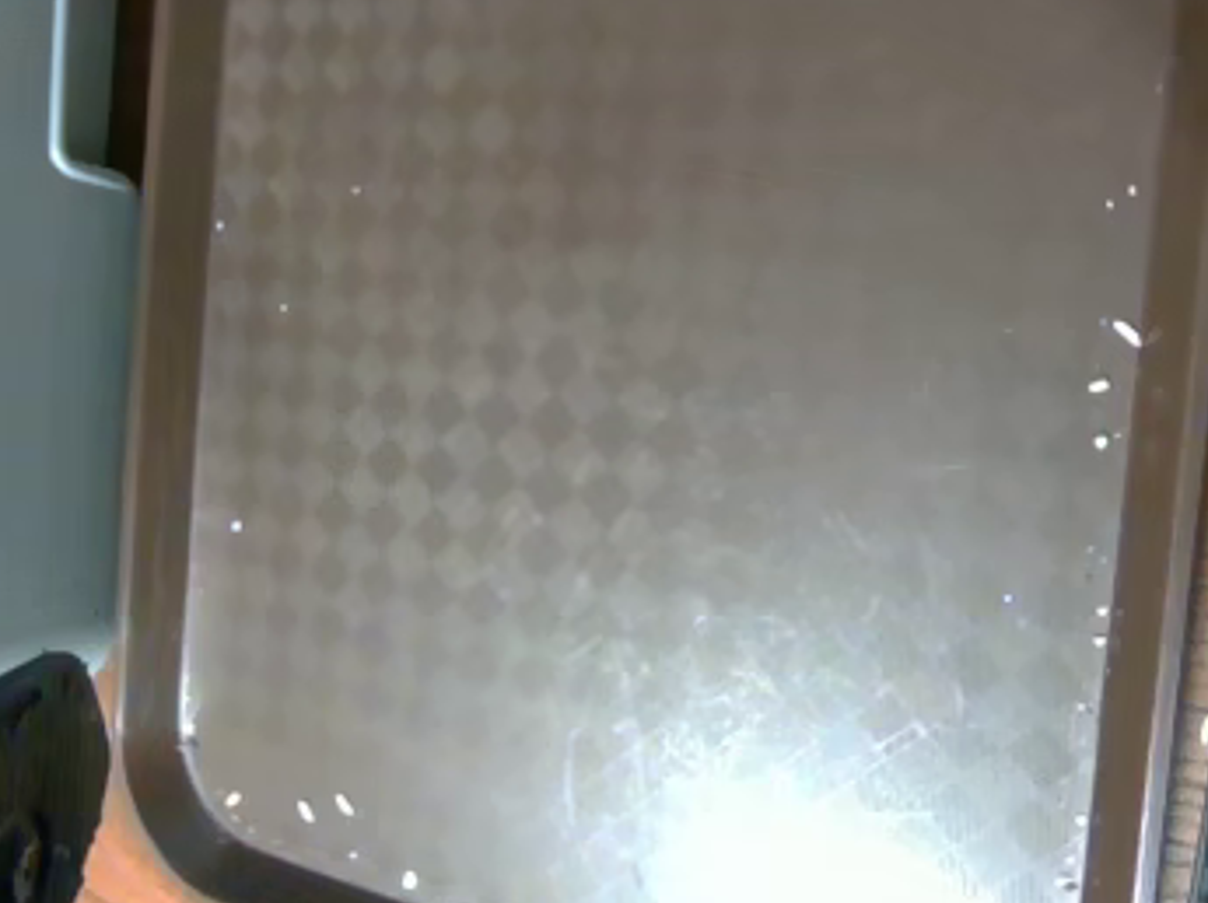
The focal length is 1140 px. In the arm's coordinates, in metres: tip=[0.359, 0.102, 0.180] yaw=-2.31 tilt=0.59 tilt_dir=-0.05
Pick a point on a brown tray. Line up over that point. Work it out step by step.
Brown tray: at (702, 29)
Spot straight below the gripper: (965, 506)
Gap right in the image ≈ -0.065 m
Gap up in the image ≈ 0.118 m
Image right, in the arm's axes = (cos(yaw), sin(yaw)) = (cos(-2.31), sin(-2.31)) = (-0.674, -0.739)
Image up, in the arm's axes = (-sin(yaw), cos(yaw)) = (0.739, -0.674)
Move = gap right × image right + gap up × image up = -0.065 × (-0.674, -0.739) + 0.118 × (0.739, -0.674) = (0.131, -0.031) m
New position = tip + move = (0.359, 0.102) + (0.131, -0.031) = (0.490, 0.071) m
Distance to move = √(0.131² + (-0.031)²) = 0.135 m
Lined up before moving (within 0.02 m)? 0.135 ≥ 0.02, so no
